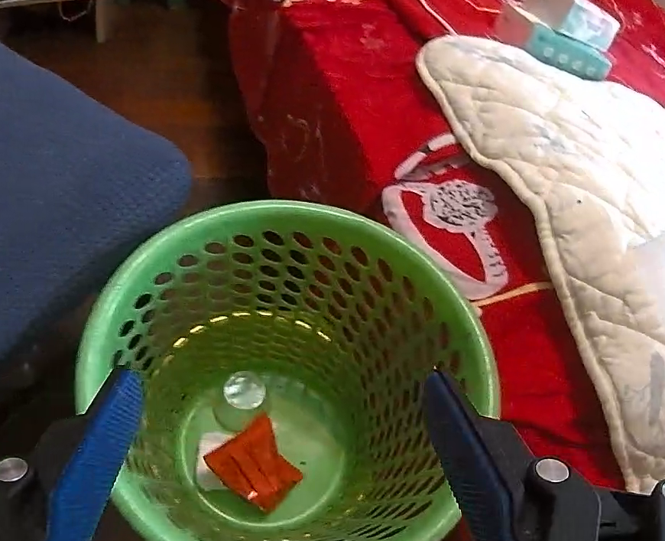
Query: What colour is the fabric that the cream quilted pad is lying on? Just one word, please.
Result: Red
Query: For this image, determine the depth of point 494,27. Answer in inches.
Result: 22.0 in
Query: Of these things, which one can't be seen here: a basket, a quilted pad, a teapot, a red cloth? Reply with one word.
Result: Teapot
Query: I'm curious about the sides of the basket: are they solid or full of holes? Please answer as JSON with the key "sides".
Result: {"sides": "full of holes"}
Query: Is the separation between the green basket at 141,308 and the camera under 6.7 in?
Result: No
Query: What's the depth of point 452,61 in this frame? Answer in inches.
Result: 18.1 in
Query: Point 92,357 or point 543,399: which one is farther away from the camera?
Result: Point 543,399
